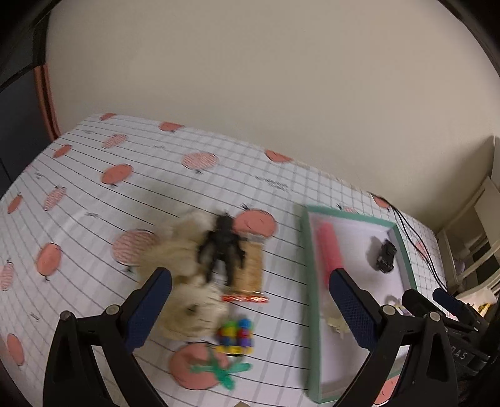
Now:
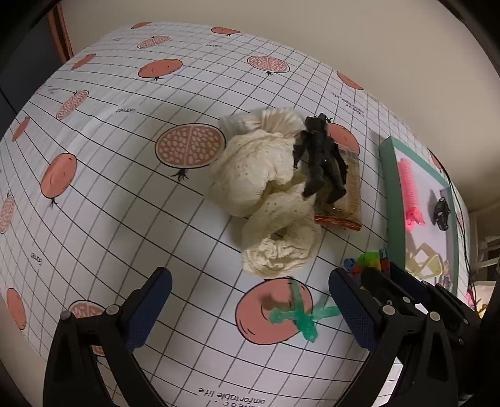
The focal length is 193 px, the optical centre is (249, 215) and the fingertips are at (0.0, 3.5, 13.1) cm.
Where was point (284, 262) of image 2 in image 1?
[197, 331]
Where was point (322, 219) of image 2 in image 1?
[227, 298]
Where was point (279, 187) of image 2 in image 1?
[186, 278]
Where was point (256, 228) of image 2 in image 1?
[168, 309]
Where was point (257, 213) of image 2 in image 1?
[169, 298]
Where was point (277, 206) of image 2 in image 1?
[180, 294]
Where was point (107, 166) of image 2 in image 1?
[82, 259]
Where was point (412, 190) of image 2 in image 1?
[333, 252]
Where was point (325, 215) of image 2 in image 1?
[229, 295]
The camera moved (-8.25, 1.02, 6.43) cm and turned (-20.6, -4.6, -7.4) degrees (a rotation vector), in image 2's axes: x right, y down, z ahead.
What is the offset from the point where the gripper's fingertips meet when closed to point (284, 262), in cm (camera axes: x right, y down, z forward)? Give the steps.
In image 1: (197, 331)
Lens distortion: too large to triangulate
Estimated depth ~ 15.3 cm
Right of the camera ~ 2.9 cm
Down from the camera ~ 3.9 cm
From the fingertips = (right, down, depth) - fingertips = (2.9, 3.9, 15.3) - (0.0, 3.5, 13.1) = (2.9, 0.4, 2.2) cm
Between the fingers? no
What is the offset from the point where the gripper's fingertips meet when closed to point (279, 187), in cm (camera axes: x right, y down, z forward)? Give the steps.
In image 1: (186, 278)
Lens distortion: too large to triangulate
Estimated depth ~ 14.5 cm
Right of the camera = (x - centre x) * depth / focal length = (279 - 249) * 14.5 / 193 = 2.3 cm
Down from the camera = (y - centre y) * depth / focal length = (187 - 215) * 14.5 / 193 = -2.1 cm
From the fingertips = (right, down, depth) - fingertips = (2.3, -2.1, 14.5) - (0.0, 3.5, 13.1) = (2.3, -5.6, 1.4) cm
Between the fingers? no
